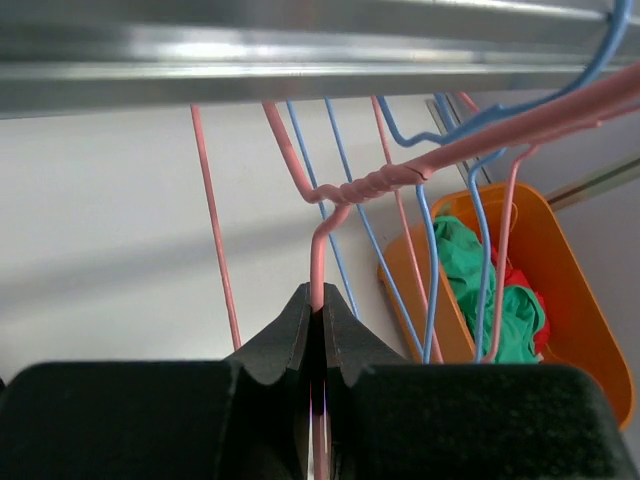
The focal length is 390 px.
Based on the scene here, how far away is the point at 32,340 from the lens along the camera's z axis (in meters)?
0.442

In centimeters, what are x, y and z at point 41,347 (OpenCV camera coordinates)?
(-32.1, 11.6, 44.3)

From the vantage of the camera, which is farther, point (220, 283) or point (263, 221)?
point (263, 221)

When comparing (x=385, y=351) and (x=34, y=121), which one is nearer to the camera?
(x=385, y=351)

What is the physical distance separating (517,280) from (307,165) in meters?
0.390

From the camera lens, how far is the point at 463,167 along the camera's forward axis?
822 millimetres

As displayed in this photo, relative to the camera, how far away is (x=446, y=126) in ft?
2.745

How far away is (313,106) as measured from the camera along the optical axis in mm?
723

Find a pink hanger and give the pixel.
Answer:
(318, 260)

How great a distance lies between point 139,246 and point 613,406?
0.715 metres

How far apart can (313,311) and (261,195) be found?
0.516 metres

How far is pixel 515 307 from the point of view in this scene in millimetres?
596

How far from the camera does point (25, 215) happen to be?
47.9 cm

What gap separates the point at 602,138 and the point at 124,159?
76.9 centimetres

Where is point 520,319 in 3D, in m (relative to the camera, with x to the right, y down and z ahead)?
(0.296, 0.109, 0.582)

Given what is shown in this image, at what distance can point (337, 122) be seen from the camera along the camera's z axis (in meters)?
0.735

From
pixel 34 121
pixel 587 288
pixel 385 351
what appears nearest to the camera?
pixel 385 351

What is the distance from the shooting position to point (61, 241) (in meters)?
0.485
